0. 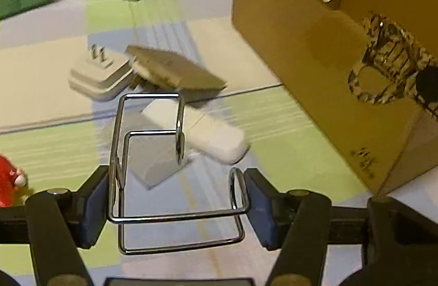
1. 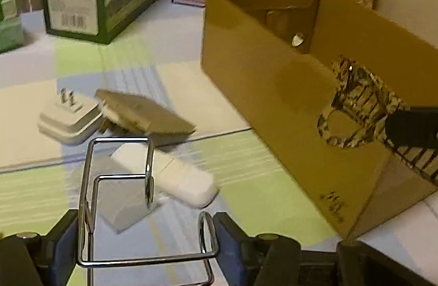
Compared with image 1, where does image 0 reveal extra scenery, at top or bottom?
bottom
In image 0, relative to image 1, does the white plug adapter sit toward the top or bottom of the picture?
top
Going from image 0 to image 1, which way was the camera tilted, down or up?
up
